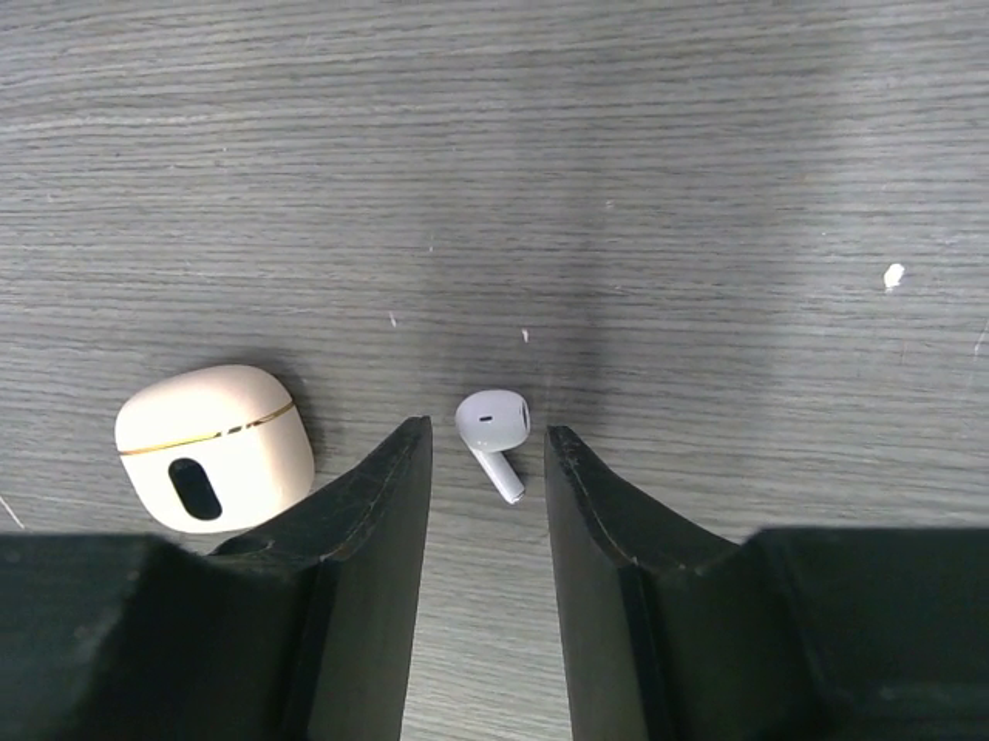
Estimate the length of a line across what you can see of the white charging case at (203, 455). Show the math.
Real size: about 5.0 cm
Edge pixels: (129, 480), (299, 423)
Size in the image = sqrt((299 - 129)^2 + (480 - 423)^2) = 179 px
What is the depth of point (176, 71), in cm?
14.8
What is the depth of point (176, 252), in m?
0.163
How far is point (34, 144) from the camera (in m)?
0.164
